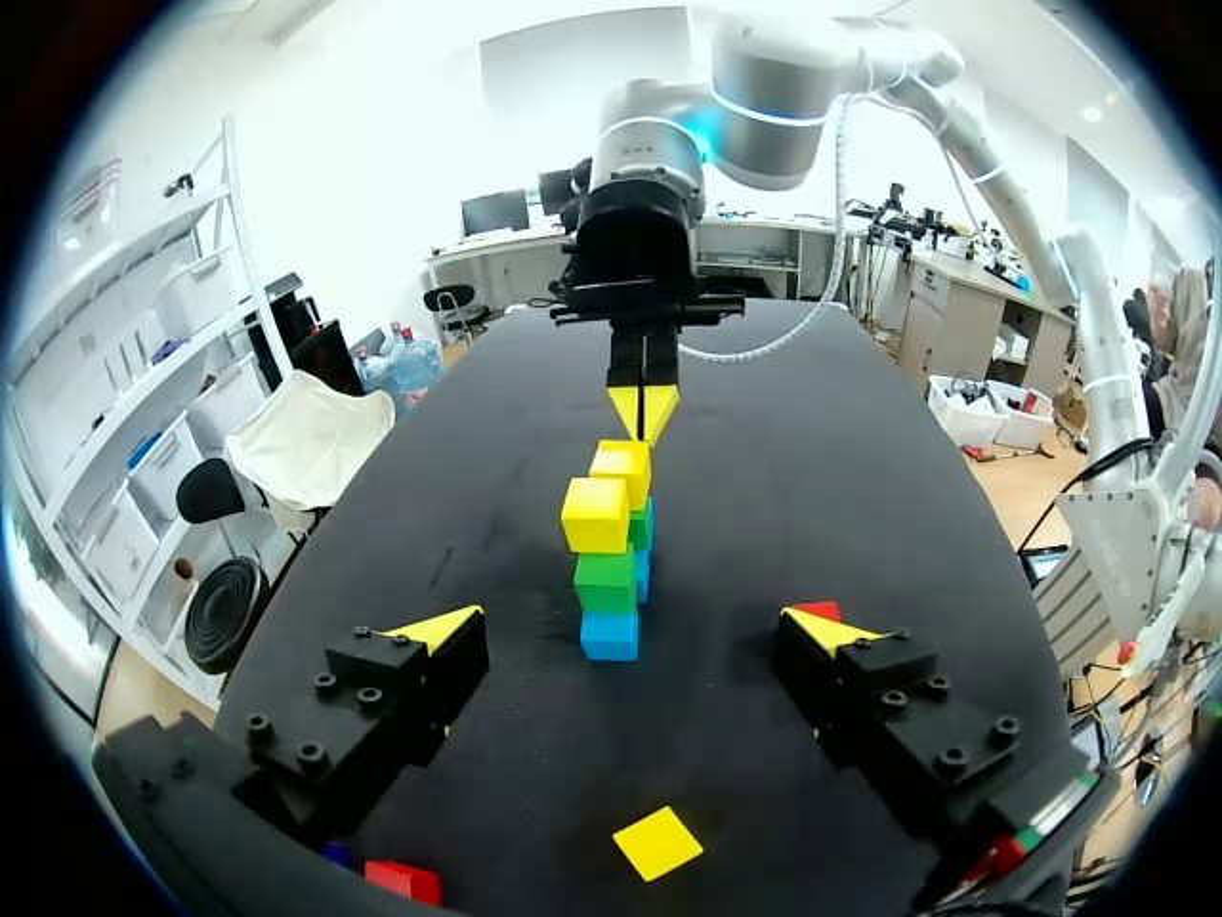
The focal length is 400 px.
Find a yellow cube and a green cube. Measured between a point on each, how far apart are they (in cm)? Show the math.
Yellow cube: at (596, 501), depth ≈ 21.0 cm
Green cube: at (604, 577), depth ≈ 20.7 cm
Offset across the image ≈ 4.1 cm
Depth offset = 21.0 − 20.7 = 0.3 cm
Straight-line distance = √(offset across the image² + depth offset²) = √(4.1² + 0.3²) = 4.1 cm
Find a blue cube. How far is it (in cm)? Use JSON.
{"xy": [608, 635], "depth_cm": 21.0}
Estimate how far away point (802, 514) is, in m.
0.304
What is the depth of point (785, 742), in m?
0.175
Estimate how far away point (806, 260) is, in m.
2.407
